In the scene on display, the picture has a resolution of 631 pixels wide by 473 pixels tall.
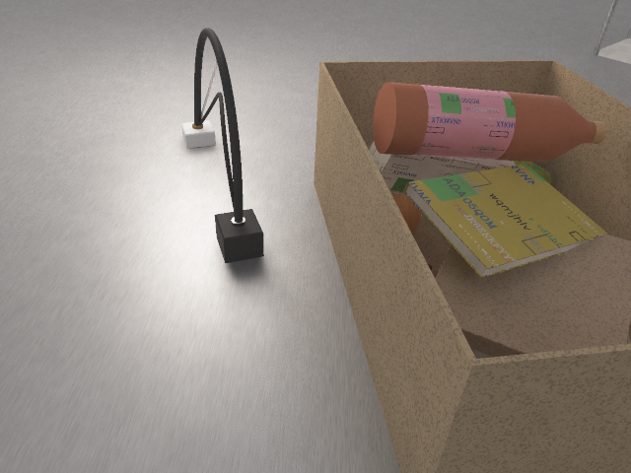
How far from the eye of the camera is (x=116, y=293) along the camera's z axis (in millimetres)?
684

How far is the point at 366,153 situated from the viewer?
0.56 metres

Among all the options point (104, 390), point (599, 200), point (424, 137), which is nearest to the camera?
point (104, 390)

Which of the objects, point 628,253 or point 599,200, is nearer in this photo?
point 628,253

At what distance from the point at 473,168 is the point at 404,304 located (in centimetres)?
34.1

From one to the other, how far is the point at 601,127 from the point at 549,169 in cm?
19.6

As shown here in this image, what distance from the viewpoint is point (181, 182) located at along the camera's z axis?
916mm

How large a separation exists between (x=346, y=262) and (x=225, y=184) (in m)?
0.33

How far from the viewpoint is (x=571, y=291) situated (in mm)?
545

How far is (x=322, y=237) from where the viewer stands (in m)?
0.80

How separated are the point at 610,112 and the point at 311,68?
34.30 inches

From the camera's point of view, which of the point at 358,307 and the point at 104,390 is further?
the point at 358,307

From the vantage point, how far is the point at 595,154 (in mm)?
775

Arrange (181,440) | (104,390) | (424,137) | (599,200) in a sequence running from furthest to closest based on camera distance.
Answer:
(599,200) > (424,137) > (104,390) > (181,440)

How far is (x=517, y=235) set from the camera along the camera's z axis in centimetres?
56.3

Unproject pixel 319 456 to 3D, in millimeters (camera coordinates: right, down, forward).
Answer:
(4, 219, 511)

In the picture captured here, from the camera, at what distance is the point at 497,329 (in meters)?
0.51

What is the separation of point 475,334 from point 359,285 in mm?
163

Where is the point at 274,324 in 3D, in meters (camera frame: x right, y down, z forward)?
(-0.052, 0.111, 0.651)

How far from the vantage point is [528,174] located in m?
0.67

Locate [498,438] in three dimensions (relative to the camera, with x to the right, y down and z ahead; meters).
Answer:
(0.139, 0.153, 0.392)

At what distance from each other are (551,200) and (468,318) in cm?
21.7

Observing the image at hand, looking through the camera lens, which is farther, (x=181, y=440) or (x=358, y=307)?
(x=358, y=307)
